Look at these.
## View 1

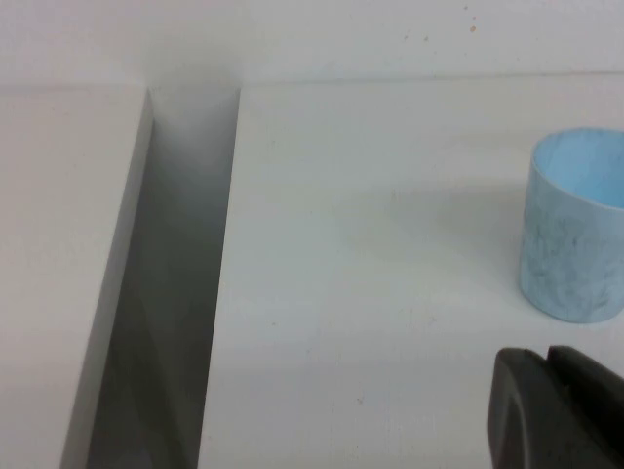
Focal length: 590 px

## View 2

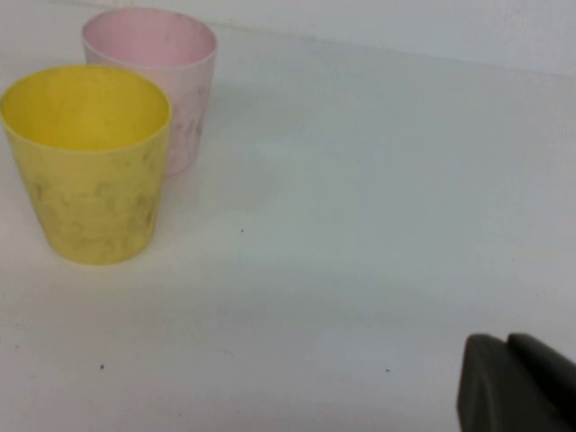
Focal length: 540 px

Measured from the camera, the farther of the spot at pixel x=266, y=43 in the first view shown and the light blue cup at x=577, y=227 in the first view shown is the spot at pixel x=266, y=43 in the first view shown.
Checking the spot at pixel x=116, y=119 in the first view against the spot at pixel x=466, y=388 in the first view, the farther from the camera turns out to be the spot at pixel x=116, y=119 in the first view.
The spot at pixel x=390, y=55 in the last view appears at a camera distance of 56.0 cm.
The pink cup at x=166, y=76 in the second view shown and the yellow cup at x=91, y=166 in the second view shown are 8.4 cm apart.
